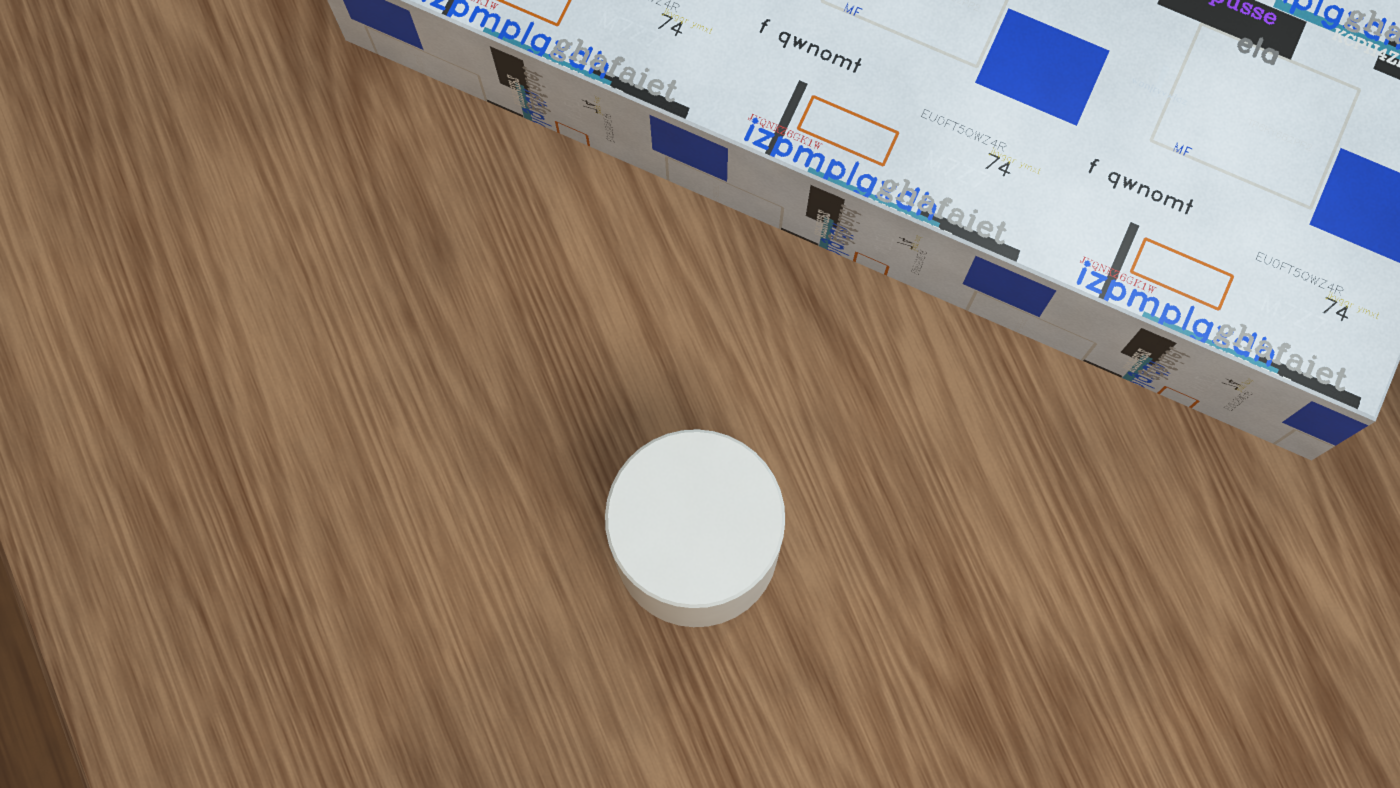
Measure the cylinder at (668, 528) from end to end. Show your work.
True span: about 4.4 cm
Edges: (606, 528), (783, 528)
Span in the image = 783 - 606 = 177 px
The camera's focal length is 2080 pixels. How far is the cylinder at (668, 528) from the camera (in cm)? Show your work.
Distance from the camera = focal length * true span / span in the image = 2080 * 4.4 / 177 = 51.7 cm
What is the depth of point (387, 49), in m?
0.584
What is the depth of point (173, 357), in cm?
57.5
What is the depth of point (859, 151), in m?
0.527
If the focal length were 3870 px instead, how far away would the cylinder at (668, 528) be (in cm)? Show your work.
Distance from the camera = focal length * true span / span in the image = 3870 * 4.4 / 177 = 96.2 cm
